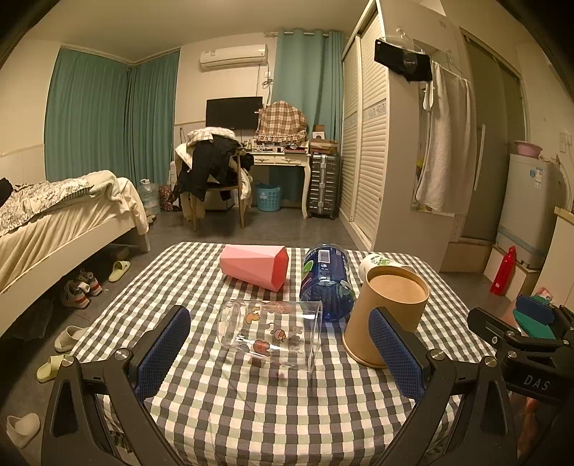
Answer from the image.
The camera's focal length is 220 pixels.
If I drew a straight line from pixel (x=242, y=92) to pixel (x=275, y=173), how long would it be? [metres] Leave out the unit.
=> 1.19
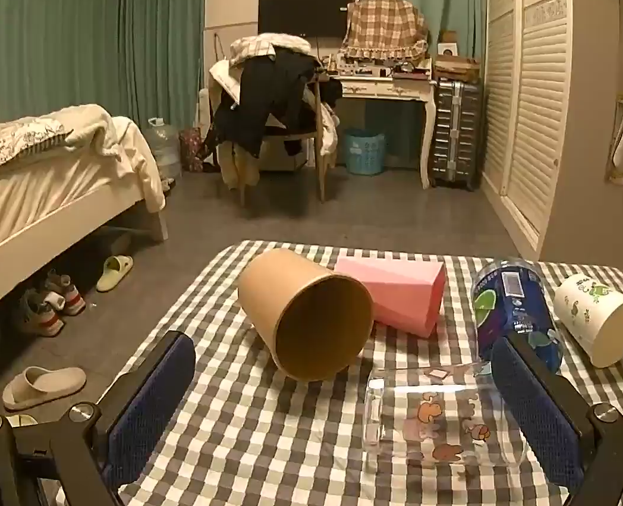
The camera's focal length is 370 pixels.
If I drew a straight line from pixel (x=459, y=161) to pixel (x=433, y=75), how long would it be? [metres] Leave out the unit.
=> 0.60
